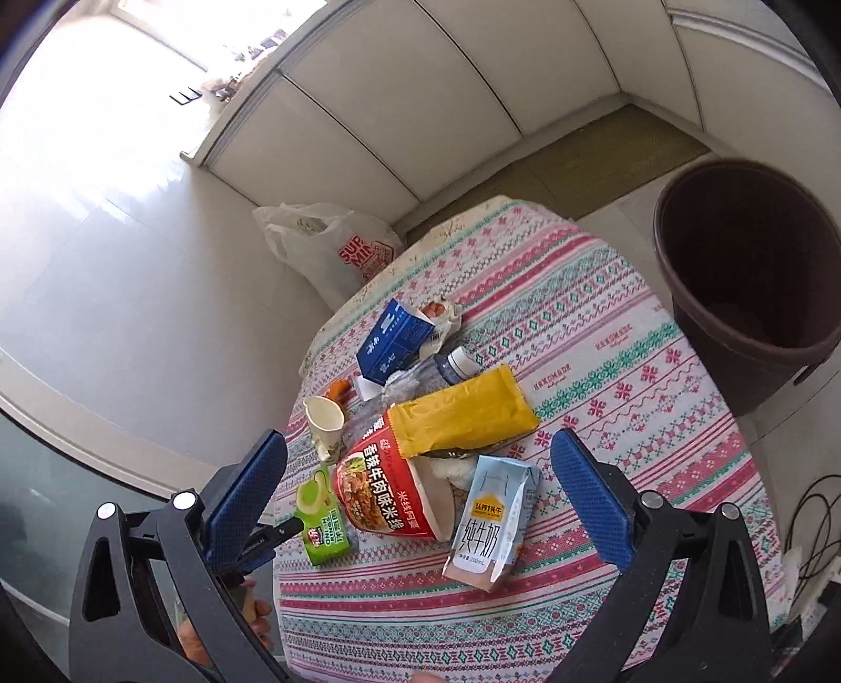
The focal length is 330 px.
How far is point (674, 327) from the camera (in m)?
0.228
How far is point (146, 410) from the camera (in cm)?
43.9
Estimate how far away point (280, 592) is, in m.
0.373
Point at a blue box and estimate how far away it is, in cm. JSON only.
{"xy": [398, 333], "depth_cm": 39.6}
